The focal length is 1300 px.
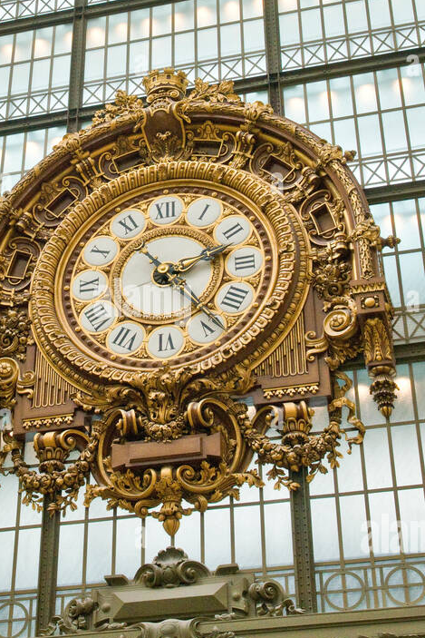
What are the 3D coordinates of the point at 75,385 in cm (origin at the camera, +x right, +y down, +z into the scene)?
(-230, 111, 2186)

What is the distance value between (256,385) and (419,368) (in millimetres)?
2672

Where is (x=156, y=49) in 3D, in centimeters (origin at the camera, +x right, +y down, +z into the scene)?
(-116, -552, 2687)

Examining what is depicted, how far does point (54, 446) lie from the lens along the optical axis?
21.3m

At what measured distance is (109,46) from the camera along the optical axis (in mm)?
27213

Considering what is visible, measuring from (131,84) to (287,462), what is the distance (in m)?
9.74

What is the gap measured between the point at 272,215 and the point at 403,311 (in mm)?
2781

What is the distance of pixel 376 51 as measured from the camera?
25.4 metres

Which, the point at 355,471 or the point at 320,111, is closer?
the point at 355,471

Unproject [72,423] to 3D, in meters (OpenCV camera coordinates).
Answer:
(-2.32, 1.72, 21.45)

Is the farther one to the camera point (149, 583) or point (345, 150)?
point (345, 150)

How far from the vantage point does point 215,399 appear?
68.6ft

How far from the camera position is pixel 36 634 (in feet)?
66.2

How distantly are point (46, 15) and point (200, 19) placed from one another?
3494 millimetres

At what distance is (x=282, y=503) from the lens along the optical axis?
67.7 feet

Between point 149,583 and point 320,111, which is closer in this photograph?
point 149,583

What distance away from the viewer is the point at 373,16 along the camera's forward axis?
84.9ft

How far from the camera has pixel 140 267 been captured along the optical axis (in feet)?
75.3

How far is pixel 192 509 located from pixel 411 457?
3519 mm

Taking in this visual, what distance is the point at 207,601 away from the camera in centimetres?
1896

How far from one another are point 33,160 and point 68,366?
5726 millimetres
